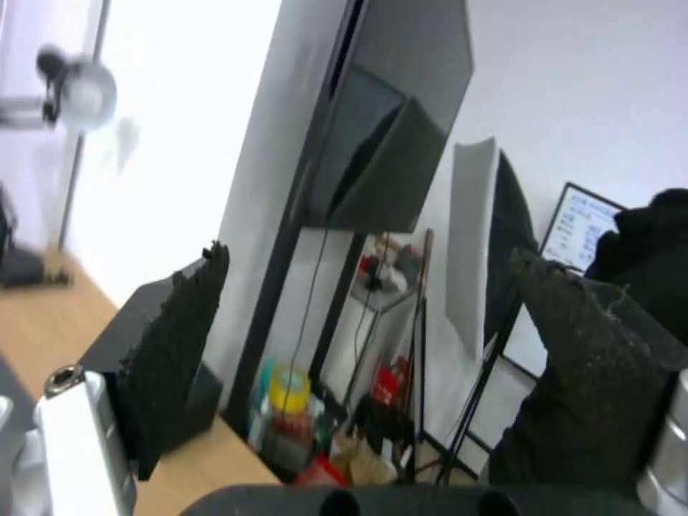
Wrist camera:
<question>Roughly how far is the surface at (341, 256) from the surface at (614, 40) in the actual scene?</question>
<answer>80.5 inches.</answer>
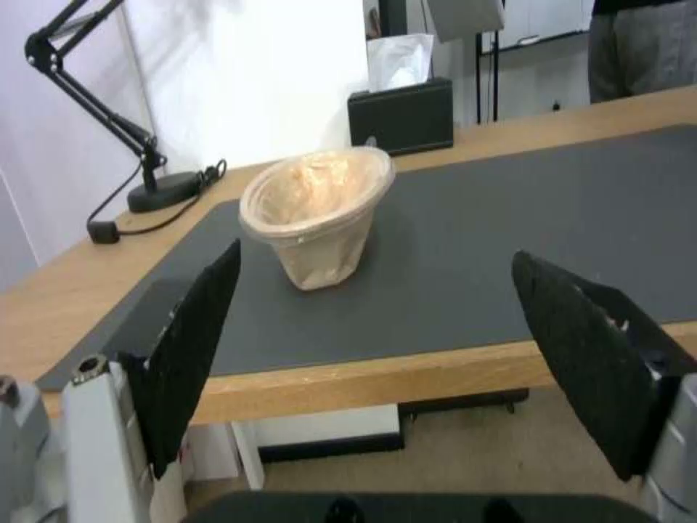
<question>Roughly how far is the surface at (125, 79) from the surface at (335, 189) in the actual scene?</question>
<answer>26.5 inches.</answer>
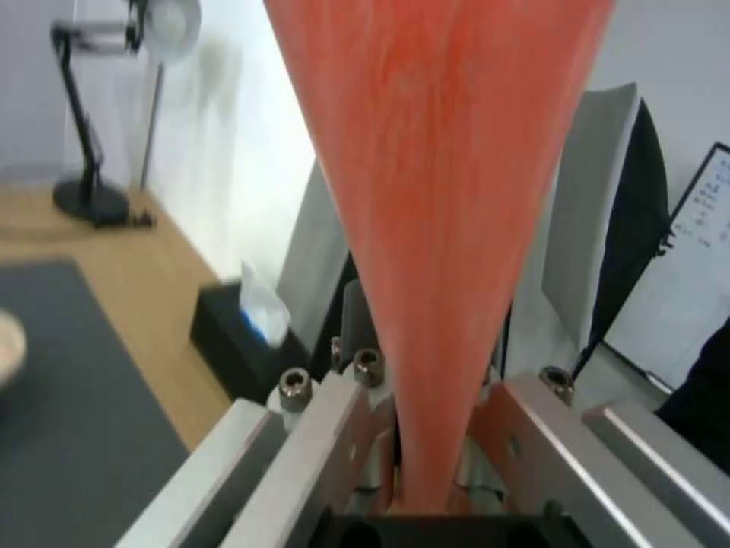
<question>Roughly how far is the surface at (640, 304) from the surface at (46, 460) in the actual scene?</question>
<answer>99.9 inches.</answer>
